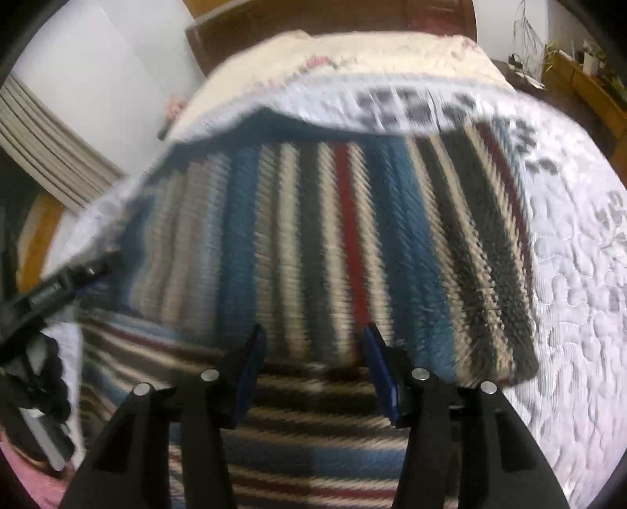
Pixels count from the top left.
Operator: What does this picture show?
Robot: Two black gripper fingers are in front of a striped knitted item lying on a bed with a white quilted cover, with another gripper at the left edge.
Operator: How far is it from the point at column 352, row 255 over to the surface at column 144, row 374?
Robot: Best guess: 195 millimeters.
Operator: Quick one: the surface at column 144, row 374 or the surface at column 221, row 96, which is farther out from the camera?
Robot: Probably the surface at column 221, row 96.
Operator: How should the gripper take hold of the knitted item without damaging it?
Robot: Pinch an edge gently, without snagging the knit.
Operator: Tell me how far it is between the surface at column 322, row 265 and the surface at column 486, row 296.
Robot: Roughly 99 millimeters.
